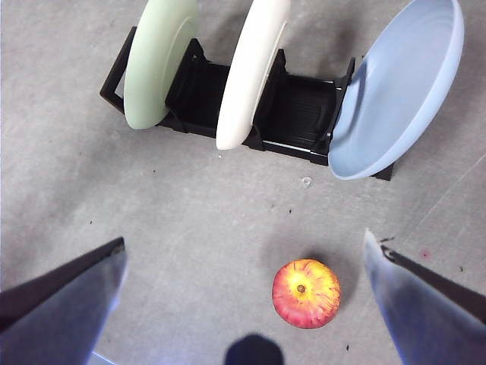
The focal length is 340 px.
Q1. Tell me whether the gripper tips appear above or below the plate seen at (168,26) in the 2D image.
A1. below

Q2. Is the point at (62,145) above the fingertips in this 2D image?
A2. yes

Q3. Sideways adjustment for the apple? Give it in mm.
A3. right: 16 mm

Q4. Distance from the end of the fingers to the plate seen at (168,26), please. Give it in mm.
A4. 328 mm

